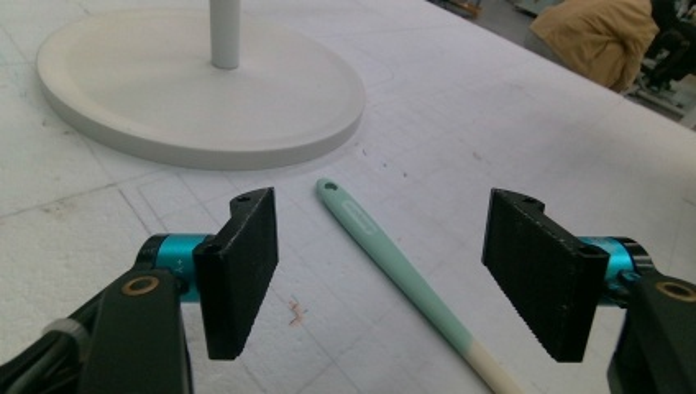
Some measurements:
* **the handle seen at (386, 250) camera range:** 0.167 meters
* **more distant of the surface at (417, 64) / the surface at (207, 187):** The surface at (417, 64)
* **the surface at (51, 92) or the surface at (240, 288) in front:** The surface at (240, 288)
